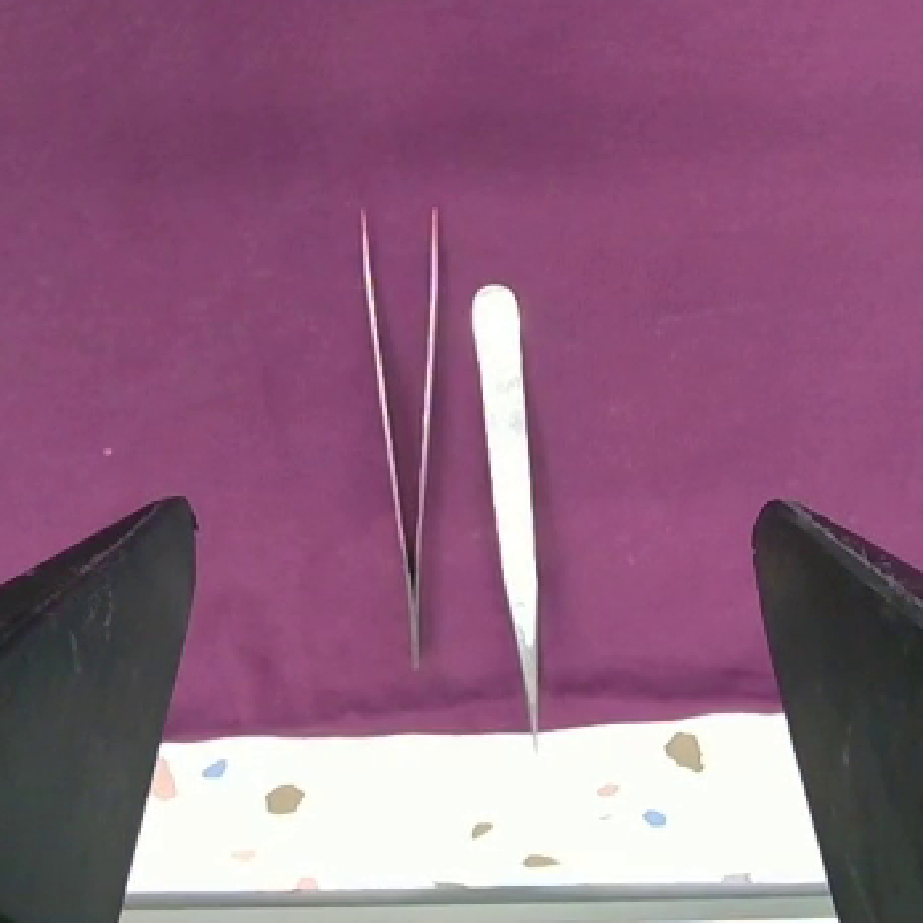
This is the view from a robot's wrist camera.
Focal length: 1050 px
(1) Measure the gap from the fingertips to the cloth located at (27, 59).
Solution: 14.4 centimeters
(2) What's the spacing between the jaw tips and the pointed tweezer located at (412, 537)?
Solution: 12.7 centimeters
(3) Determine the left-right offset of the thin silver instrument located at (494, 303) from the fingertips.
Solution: right: 0.4 centimeters
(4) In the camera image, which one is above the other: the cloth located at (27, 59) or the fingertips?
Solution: the cloth located at (27, 59)
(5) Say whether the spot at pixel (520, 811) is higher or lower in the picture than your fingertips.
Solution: lower
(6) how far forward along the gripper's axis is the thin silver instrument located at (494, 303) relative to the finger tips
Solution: 9.2 centimeters
